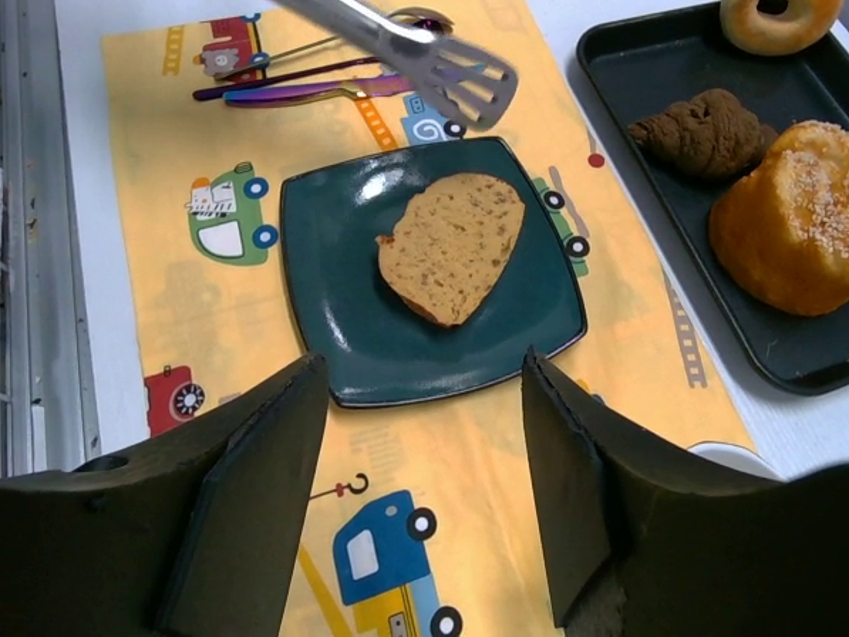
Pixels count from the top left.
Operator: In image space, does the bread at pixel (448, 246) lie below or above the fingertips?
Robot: above
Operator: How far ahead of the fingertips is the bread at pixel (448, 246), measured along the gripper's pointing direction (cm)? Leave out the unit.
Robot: 17.8
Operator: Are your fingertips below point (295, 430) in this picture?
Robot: no
